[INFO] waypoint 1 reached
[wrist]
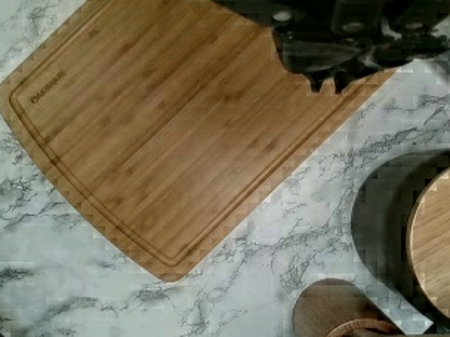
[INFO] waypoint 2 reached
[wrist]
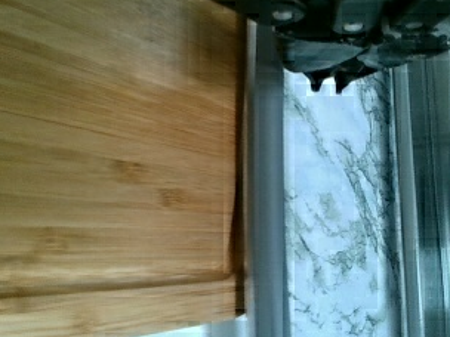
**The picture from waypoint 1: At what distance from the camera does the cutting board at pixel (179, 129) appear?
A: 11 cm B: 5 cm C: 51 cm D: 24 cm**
C

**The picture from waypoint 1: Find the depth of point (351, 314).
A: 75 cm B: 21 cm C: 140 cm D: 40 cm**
D

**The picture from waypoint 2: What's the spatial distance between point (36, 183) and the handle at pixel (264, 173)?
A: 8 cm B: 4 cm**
A

